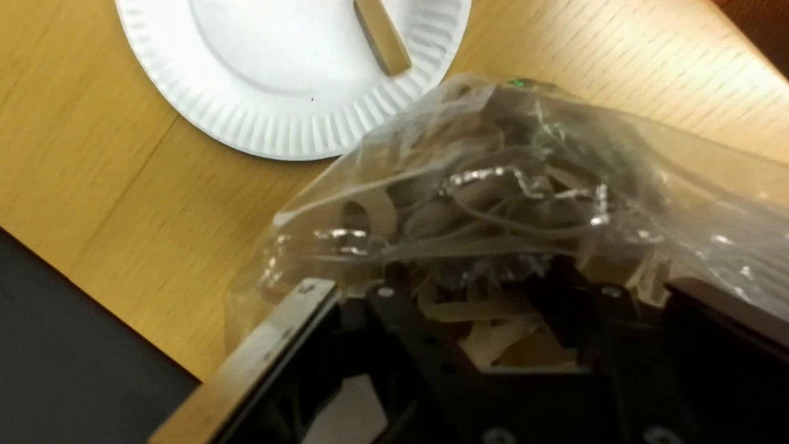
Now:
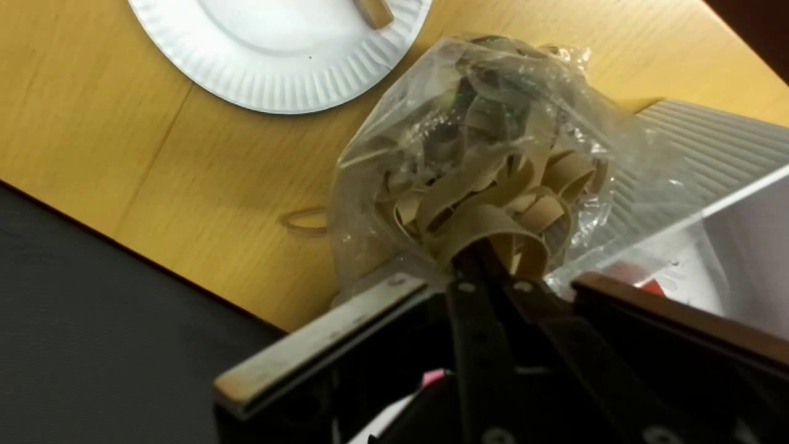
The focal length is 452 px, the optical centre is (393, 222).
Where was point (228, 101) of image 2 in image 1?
[213, 138]
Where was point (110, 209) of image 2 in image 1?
[68, 243]
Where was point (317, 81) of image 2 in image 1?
[315, 127]
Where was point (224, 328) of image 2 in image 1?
[173, 400]
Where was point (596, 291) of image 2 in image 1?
on the gripper
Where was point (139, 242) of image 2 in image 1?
[95, 285]
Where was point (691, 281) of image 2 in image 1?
hidden
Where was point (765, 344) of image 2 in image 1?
on the gripper
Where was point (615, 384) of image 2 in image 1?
on the gripper
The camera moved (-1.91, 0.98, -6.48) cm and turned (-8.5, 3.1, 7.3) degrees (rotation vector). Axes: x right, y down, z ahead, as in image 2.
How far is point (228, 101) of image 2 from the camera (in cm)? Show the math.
Match in image 1: (213, 138)
Lens distortion: small
Corrected for the turn = (213, 138) rotated by (8.5, -3.1, -7.3) degrees = (162, 90)
Parallax in x = 162 − 228 = -66 px
Pixels from centre = 162 − 393 = -231 px
Depth = (focal length × move right − pixels from centre × move ahead) ÷ parallax = (452 × (-1.91) − (-231) × (-6.48)) ÷ (-66) = (-863.32 − 1496.88) ÷ (-66) = -2360.2 ÷ (-66) = 35.8 cm
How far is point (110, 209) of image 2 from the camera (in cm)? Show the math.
Match in image 1: (68, 243)
Lens distortion: small
Corrected for the turn = (68, 243) rotated by (8.5, -3.1, -7.3) degrees = (32, 220)
Parallax in x = 32 − 110 = -78 px
Pixels from centre = 32 − 393 = -361 px
Depth = (focal length × move right − pixels from centre × move ahead) ÷ parallax = (452 × (-1.91) − (-361) × (-6.48)) ÷ (-78) = (-863.32 − 2339.28) ÷ (-78) = -3202.6 ÷ (-78) = 41.1 cm
